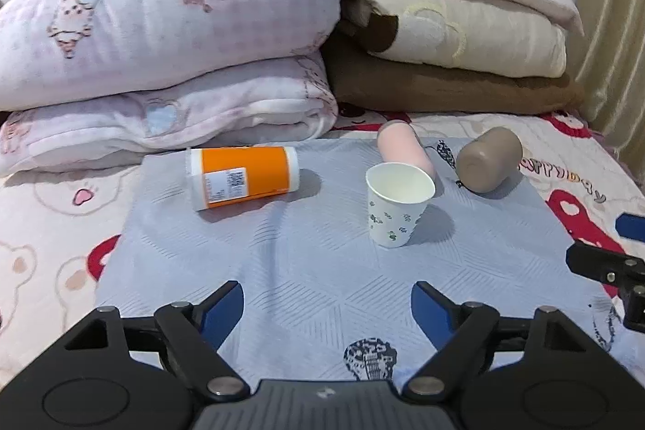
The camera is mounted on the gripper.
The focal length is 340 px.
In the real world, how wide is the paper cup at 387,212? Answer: approx. 6.5 cm
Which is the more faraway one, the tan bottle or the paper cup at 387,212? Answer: the tan bottle
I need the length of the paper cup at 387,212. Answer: approx. 9.4 cm
